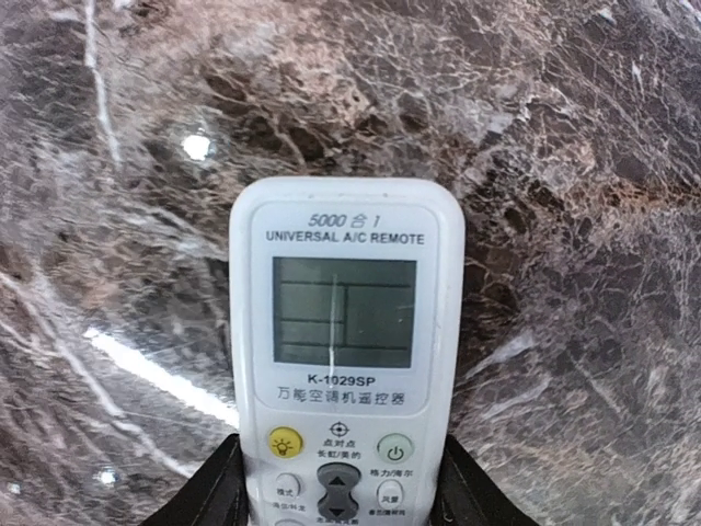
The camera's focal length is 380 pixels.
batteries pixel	Not visible
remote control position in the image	column 345, row 329
